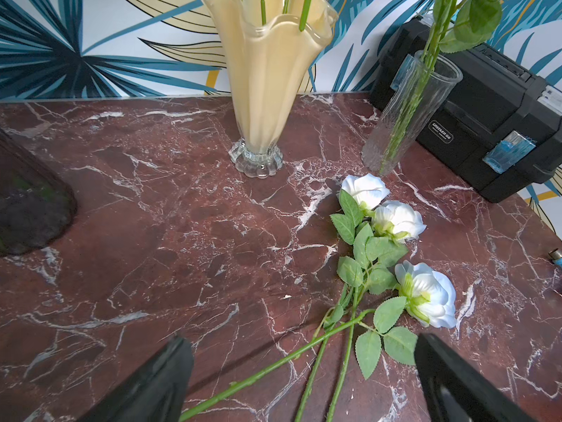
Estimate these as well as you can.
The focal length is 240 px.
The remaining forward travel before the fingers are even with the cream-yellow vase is 9 inches.
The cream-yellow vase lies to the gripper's left.
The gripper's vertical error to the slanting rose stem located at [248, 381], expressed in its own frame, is 7 inches down.
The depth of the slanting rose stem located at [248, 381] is 10 inches.
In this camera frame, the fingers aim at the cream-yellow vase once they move up.
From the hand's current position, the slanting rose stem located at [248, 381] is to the left.
